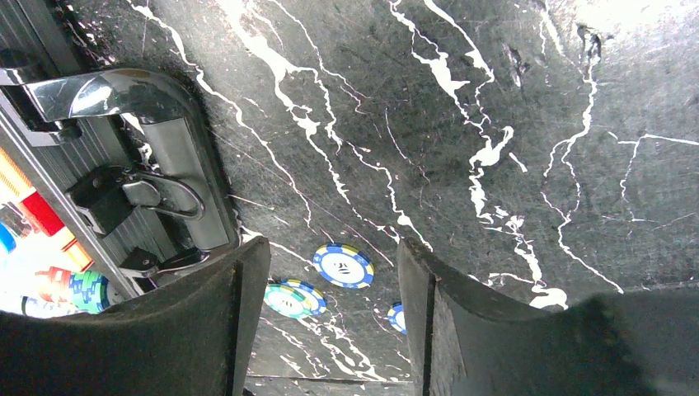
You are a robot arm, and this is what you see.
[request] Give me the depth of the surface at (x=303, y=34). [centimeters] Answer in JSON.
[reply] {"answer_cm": 13.9}
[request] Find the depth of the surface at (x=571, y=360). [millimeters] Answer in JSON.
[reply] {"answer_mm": 40}
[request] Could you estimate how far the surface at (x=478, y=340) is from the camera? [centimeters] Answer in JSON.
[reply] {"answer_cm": 5.8}
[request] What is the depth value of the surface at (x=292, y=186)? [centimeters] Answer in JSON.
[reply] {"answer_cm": 19.6}
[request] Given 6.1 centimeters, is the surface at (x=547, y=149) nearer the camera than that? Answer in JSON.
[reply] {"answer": false}
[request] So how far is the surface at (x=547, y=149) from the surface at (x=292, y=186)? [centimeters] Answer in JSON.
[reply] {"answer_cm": 12.3}
